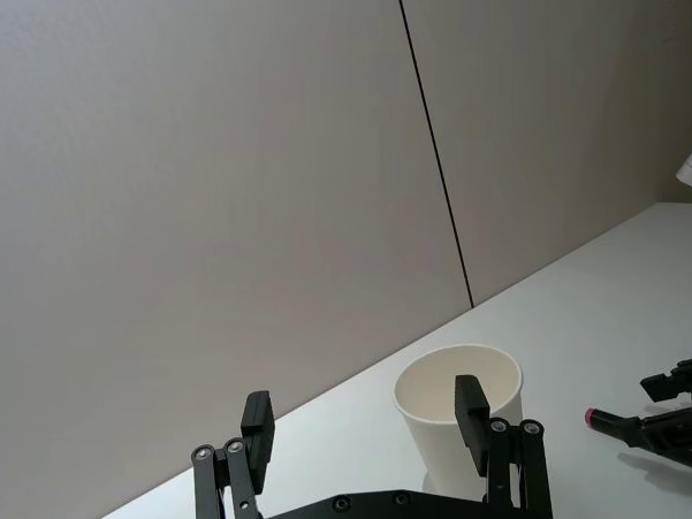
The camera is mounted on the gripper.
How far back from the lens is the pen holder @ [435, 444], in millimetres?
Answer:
approximately 291 millimetres
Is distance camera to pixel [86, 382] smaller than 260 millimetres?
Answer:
no
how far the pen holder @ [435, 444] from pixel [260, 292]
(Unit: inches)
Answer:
approximately 10 inches
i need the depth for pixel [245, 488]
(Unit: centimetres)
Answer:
approximately 14 centimetres
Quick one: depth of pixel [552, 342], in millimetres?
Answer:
approximately 507 millimetres
